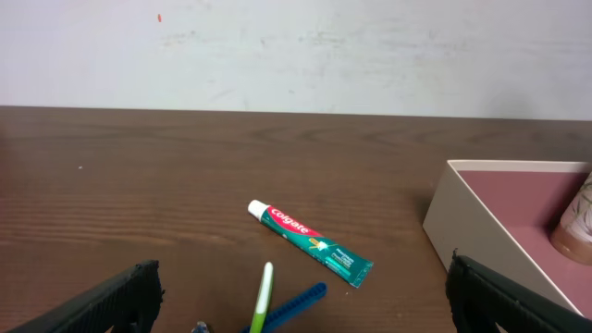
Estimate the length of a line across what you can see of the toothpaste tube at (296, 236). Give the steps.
Real span ~ 14.3 cm
Edges: (248, 209), (365, 275)
Apparent span = sqrt((365 - 248)**2 + (275 - 209)**2) = 134 px
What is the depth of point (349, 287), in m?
0.28
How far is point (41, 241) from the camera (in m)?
0.30
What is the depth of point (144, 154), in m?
0.45
